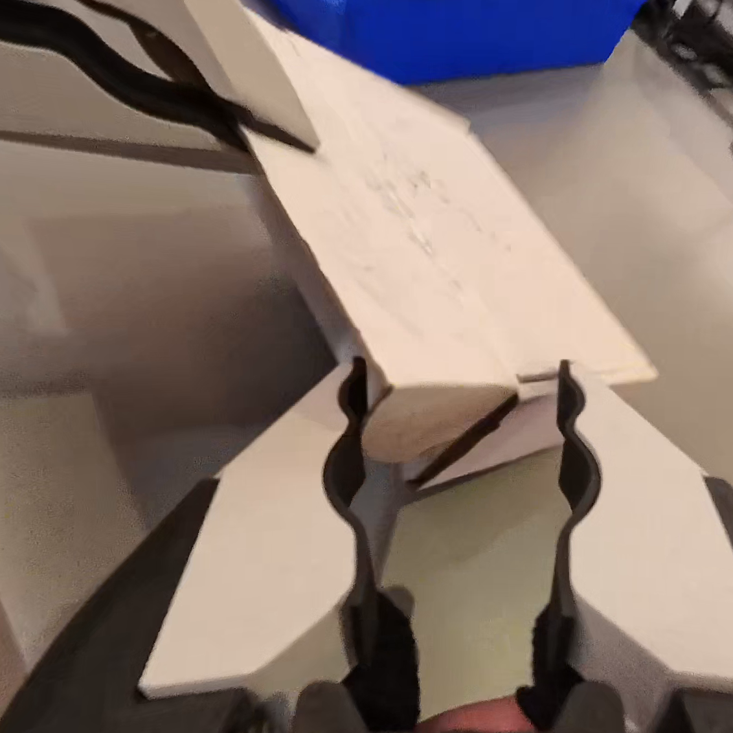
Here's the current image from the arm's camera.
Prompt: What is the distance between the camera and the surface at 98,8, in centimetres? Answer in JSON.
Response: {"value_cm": 10.8}

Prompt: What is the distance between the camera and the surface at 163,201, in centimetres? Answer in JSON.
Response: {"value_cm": 26.9}

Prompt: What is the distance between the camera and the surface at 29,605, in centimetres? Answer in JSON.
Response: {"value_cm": 16.8}

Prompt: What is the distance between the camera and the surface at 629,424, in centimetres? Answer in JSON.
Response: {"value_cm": 9.6}

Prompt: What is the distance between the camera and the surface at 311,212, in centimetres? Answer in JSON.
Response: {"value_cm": 12.1}

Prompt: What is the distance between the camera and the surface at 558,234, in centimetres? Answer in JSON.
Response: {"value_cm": 31.0}

